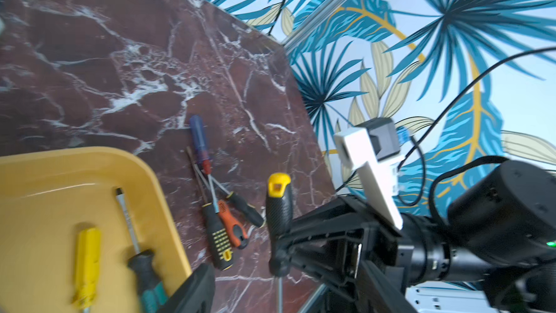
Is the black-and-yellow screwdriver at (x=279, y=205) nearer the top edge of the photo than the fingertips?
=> Yes.
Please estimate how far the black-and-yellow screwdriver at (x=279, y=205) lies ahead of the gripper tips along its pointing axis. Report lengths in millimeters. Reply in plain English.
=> The axial distance from the jaws to the black-and-yellow screwdriver at (x=279, y=205) is 83 mm.
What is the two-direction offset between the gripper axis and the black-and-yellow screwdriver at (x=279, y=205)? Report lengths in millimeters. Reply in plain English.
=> The alignment correction needed for the black-and-yellow screwdriver at (x=279, y=205) in the gripper frame is 5 mm to the left and 35 mm down.
